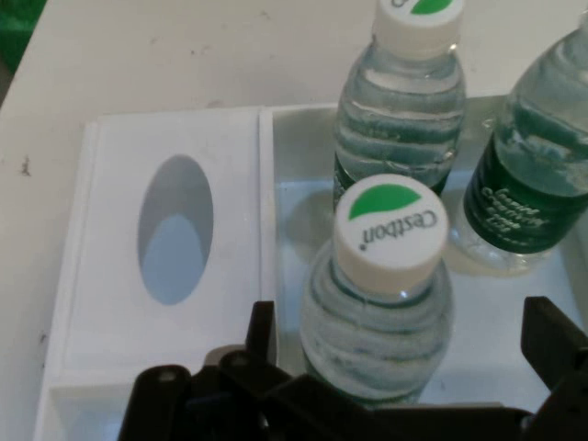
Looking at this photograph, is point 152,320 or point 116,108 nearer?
point 152,320

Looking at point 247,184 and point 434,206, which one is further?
point 247,184

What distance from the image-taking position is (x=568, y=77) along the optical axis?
8.91 inches

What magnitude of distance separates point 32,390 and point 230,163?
6.96 inches

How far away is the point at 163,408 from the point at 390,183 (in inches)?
3.43

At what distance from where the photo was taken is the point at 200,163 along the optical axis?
30.9 cm

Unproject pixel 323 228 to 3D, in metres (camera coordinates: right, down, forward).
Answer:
(0.019, 0.005, 0.369)

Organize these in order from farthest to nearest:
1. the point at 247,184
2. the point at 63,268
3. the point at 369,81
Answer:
1. the point at 247,184
2. the point at 63,268
3. the point at 369,81

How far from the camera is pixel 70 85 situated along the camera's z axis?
0.450 m

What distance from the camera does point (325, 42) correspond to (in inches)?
18.11

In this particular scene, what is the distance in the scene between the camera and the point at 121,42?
47.2 centimetres

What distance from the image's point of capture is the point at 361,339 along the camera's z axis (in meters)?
0.184

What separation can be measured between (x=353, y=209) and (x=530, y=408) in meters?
0.217

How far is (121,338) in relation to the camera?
259mm

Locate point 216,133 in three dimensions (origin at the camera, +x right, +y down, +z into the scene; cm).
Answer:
(-4.5, -5.0, 31.8)

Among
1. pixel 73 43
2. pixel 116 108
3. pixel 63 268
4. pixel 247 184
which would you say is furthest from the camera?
pixel 73 43

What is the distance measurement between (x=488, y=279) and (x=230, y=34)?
28.9 cm

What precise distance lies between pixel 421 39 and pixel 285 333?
0.642 ft

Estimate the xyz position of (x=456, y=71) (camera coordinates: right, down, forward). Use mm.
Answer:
(66, -61, 229)

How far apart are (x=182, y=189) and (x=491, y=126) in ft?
0.634

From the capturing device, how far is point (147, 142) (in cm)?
31.7

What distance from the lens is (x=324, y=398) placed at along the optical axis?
107mm

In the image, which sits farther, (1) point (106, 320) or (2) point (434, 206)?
(1) point (106, 320)
